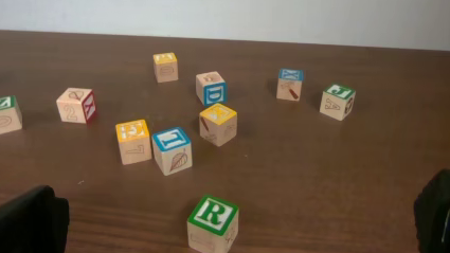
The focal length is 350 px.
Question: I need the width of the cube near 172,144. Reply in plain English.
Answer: The real-world width of the cube near 172,144 is close to 3.6 cm.

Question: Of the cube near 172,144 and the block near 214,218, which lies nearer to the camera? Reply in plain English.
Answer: In the depth comparison of the cube near 172,144 and the block near 214,218, the closer one is the block.

